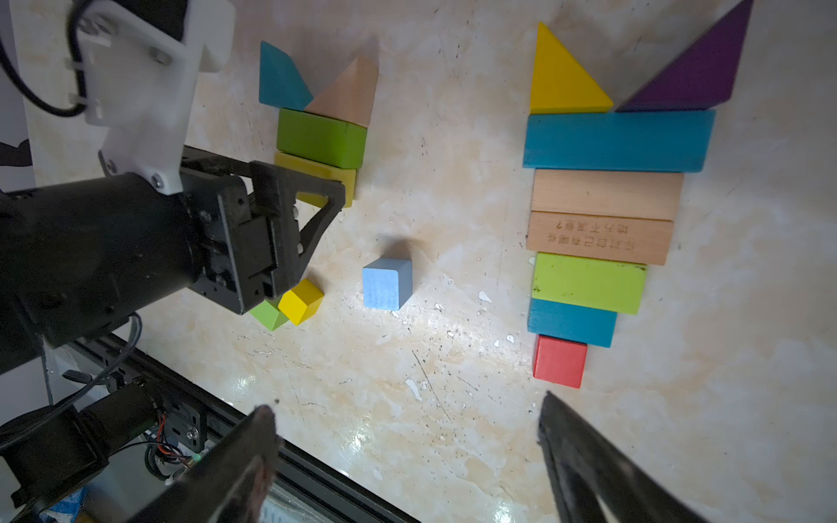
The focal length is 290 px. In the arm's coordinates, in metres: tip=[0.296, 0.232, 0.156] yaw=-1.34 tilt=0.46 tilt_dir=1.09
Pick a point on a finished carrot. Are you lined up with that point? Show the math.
Finished carrot: at (602, 212)
Going straight down, the gripper lands at: (476, 291)
Gap right in the picture ≈ 0.075 m
Gap up in the picture ≈ 0.060 m
Picture right, in the arm's axes = (cos(yaw), sin(yaw)) = (cos(-1.34), sin(-1.34)) = (0.229, -0.973)
Picture up, in the arm's axes = (-sin(yaw), cos(yaw)) = (0.973, 0.229)
Move = gap right × picture right + gap up × picture up = 0.075 × (0.229, -0.973) + 0.060 × (0.973, 0.229) = (0.076, -0.059) m
Target = tip + move = (0.296, 0.232) + (0.076, -0.059) = (0.372, 0.173) m
Length of the move = √(0.076² + (-0.059)²) = 0.096 m
Lined up (within 0.02 m)? 0.096 ≥ 0.02, so no
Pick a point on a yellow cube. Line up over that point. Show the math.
Yellow cube: at (301, 301)
Going straight down, the gripper lands at: (476, 291)
Gap right in the picture ≈ -0.147 m
Gap up in the picture ≈ -0.017 m
Picture right, in the arm's axes = (cos(yaw), sin(yaw)) = (cos(-1.34), sin(-1.34)) = (0.229, -0.973)
Picture up, in the arm's axes = (-sin(yaw), cos(yaw)) = (0.973, 0.229)
Move = gap right × picture right + gap up × picture up = -0.147 × (0.229, -0.973) + (-0.017) × (0.973, 0.229) = (-0.050, 0.139) m
Target = tip + move = (0.296, 0.232) + (-0.050, 0.139) = (0.246, 0.371) m
Length of the move = √((-0.050)² + 0.139²) = 0.148 m
Lined up before the move (within 0.02 m)? 0.148 ≥ 0.02, so no
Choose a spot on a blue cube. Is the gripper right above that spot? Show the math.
Blue cube: at (386, 282)
Going straight down, the gripper lands at: (476, 291)
Gap right in the picture ≈ -0.062 m
Gap up in the picture ≈ 0.010 m
Picture right, in the arm's axes = (cos(yaw), sin(yaw)) = (cos(-1.34), sin(-1.34)) = (0.229, -0.973)
Picture up, in the arm's axes = (-sin(yaw), cos(yaw)) = (0.973, 0.229)
Move = gap right × picture right + gap up × picture up = -0.062 × (0.229, -0.973) + 0.010 × (0.973, 0.229) = (-0.004, 0.063) m
Target = tip + move = (0.296, 0.232) + (-0.004, 0.063) = (0.292, 0.295) m
Length of the move = √((-0.004)² + 0.063²) = 0.063 m
Lined up (within 0.02 m)? 0.063 ≥ 0.02, so no
